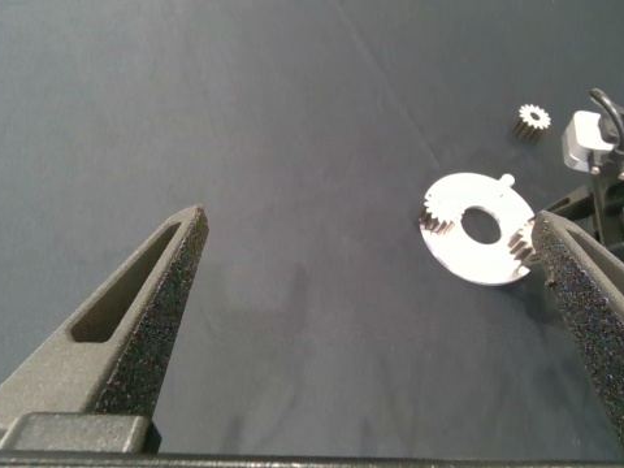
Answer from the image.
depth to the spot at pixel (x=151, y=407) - 9.0 centimeters
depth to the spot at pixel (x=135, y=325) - 8.3 centimeters
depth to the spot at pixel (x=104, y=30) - 55.6 centimeters
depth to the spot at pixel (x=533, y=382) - 38.1 centimeters
